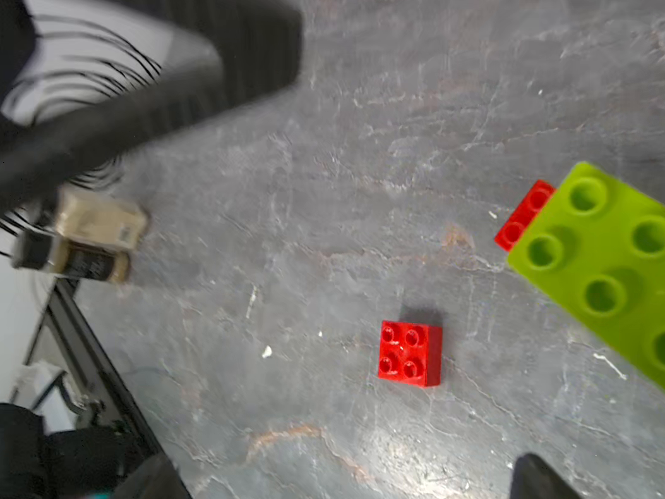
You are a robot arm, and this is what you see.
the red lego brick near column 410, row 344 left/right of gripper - right
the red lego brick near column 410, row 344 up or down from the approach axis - down
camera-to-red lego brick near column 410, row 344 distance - 23.9 cm
